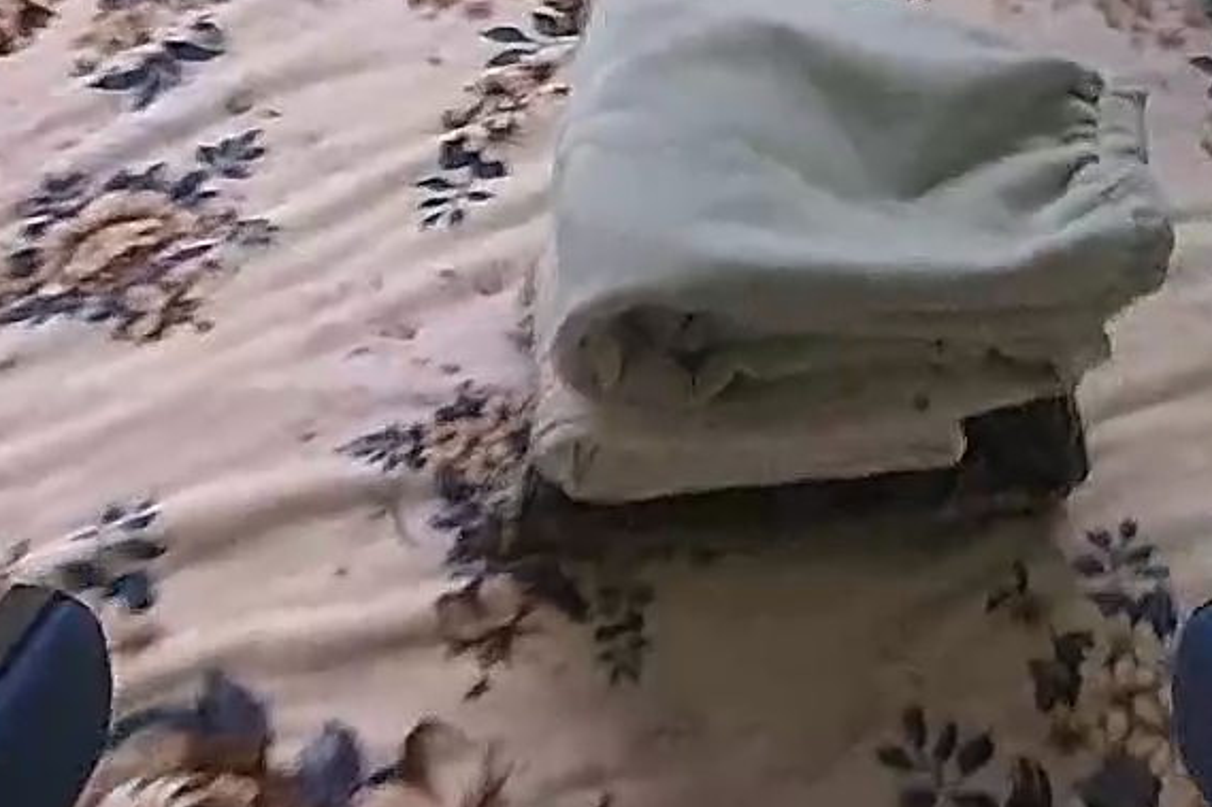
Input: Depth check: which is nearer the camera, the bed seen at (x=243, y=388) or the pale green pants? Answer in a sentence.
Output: The pale green pants are the nearer one.
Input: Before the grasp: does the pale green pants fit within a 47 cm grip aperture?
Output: yep
